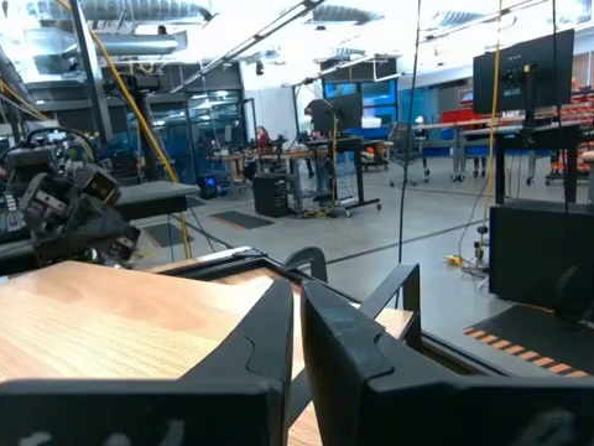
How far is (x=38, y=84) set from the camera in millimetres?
4612

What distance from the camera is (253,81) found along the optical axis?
18.275 ft

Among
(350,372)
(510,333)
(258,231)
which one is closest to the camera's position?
(350,372)

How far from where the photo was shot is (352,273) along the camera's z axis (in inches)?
130.62

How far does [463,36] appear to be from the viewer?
18.282 ft

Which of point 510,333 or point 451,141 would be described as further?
point 451,141

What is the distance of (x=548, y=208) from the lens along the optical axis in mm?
2392

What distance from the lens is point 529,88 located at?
8.891ft

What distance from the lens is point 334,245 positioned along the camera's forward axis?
13.173 feet

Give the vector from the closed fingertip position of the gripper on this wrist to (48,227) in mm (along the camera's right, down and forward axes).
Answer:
(-334, -13, 400)

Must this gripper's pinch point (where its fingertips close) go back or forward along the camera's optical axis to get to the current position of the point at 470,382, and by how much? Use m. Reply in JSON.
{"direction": "back", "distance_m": 0.070}

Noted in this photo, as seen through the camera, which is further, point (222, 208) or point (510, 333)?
point (222, 208)

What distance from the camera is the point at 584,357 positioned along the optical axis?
1.981 metres

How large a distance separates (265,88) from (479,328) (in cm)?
437.9

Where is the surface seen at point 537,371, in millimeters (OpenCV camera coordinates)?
(1088, 672, 1906)

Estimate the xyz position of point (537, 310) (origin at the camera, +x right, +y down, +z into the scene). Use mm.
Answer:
(1406, 512, 2467)

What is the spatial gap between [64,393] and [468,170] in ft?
22.900

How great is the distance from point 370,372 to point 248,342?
2.1 centimetres

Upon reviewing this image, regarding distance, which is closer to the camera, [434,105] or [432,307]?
[432,307]

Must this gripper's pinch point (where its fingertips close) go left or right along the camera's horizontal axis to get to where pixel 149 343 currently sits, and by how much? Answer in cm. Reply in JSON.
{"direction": "left", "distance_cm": 9.6}

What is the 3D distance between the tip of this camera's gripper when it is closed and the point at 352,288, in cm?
300.1

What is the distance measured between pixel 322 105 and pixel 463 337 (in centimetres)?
351.9

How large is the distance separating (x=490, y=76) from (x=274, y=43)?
332.3cm

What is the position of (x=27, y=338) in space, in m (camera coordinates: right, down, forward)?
(-0.189, 0.081, 0.264)

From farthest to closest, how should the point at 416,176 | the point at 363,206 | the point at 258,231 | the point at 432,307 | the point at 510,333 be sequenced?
the point at 416,176 > the point at 363,206 > the point at 258,231 > the point at 432,307 > the point at 510,333

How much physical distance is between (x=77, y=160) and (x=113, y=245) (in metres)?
0.150

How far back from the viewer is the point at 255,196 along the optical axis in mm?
5654
